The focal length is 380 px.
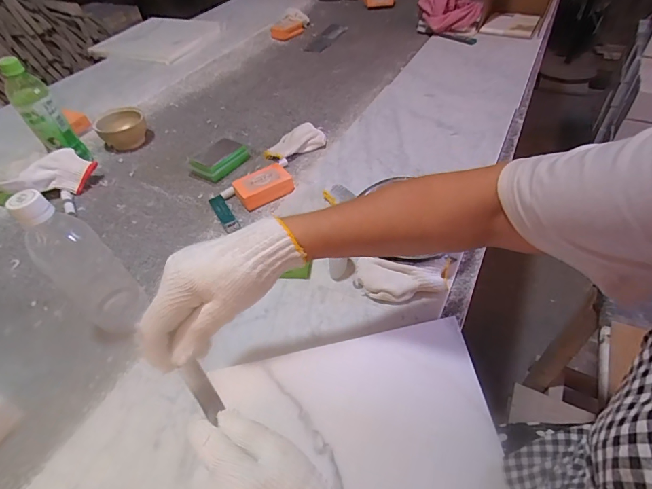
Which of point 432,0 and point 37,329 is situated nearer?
point 37,329

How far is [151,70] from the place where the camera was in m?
1.060

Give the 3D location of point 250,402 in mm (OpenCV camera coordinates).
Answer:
(-63, 133, 322)

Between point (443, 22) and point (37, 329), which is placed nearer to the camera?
point (37, 329)

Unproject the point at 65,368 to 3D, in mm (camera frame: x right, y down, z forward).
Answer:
(-311, 149, 465)

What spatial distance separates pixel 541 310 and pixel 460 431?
106.8cm

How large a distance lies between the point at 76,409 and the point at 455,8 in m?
1.306

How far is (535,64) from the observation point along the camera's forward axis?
3.087 feet

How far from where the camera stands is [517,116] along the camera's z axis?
2.628ft

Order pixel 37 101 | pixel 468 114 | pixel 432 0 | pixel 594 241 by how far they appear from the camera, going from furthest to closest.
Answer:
pixel 432 0 → pixel 468 114 → pixel 37 101 → pixel 594 241

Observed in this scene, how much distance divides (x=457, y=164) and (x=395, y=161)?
11.9 centimetres

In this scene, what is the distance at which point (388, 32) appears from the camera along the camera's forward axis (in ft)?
4.026

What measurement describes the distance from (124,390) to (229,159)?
416mm

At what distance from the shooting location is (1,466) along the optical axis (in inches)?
15.74

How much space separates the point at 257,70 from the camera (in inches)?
40.57

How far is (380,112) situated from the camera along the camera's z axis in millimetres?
818

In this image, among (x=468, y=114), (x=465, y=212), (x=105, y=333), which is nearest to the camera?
(x=465, y=212)

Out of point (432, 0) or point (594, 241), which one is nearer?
point (594, 241)

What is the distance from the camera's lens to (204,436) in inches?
11.19

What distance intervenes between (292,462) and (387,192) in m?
0.226

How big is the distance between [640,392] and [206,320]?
0.298m

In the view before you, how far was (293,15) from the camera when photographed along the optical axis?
123.9cm

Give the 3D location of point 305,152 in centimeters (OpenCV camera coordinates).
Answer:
(-3.9, -18.3, 75.5)
